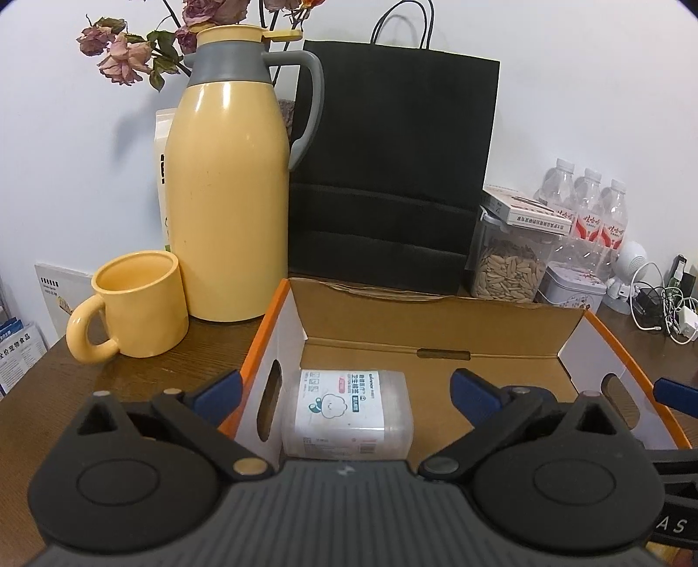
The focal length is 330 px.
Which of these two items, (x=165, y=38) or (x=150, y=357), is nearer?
(x=150, y=357)

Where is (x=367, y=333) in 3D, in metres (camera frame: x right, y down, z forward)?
(0.020, 0.040, 0.311)

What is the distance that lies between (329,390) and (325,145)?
0.303 m

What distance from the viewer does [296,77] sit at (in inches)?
16.45

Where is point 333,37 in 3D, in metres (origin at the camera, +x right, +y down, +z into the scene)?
(-0.022, -0.387, 0.387)

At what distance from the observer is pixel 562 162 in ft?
1.310

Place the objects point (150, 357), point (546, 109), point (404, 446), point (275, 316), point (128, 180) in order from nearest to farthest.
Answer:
1. point (404, 446)
2. point (275, 316)
3. point (150, 357)
4. point (546, 109)
5. point (128, 180)

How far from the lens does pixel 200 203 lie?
273 millimetres

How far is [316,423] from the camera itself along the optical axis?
0.607 ft

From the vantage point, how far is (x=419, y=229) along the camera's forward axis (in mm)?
404

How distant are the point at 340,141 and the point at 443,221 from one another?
163mm

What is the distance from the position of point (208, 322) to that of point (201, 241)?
9.2cm

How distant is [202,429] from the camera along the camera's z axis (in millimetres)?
71

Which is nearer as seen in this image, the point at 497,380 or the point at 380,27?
the point at 497,380

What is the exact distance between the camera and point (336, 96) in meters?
0.352

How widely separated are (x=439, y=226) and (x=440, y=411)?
0.237 m

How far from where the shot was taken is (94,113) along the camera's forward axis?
18.61 inches

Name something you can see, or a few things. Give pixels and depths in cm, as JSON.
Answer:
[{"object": "yellow thermos", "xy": [227, 191], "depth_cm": 27.4}, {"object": "black paper bag", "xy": [392, 165], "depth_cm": 37.8}, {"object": "yellow mug", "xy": [135, 305], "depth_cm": 24.2}]
